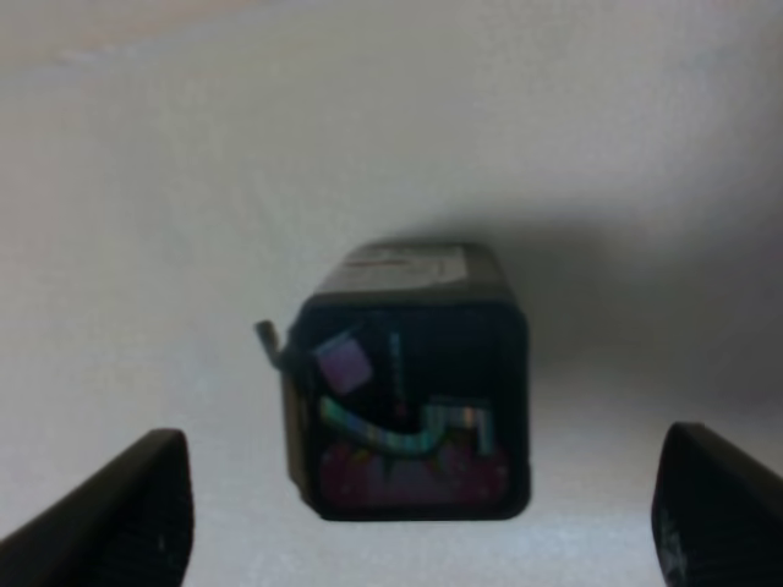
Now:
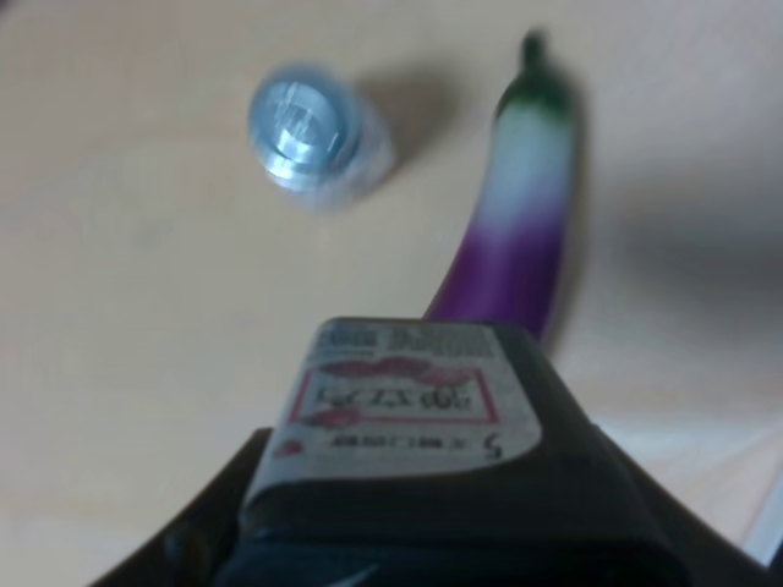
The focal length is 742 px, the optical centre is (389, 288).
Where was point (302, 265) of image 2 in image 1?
out of view
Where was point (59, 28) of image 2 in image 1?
out of view
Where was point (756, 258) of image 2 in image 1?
out of view
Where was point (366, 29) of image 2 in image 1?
out of view
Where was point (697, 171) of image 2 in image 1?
out of view
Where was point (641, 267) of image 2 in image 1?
out of view
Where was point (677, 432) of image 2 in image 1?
out of view
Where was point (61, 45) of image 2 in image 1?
out of view
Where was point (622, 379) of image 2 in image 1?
out of view
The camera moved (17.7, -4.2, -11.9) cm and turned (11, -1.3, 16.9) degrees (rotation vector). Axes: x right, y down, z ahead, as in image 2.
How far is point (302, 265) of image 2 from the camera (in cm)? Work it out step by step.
In image 1: out of view, so can't triangulate
Depth by eye ≈ 30.2 cm
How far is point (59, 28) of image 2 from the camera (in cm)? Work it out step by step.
In image 1: out of view, so can't triangulate
Depth by eye ≈ 32.0 cm
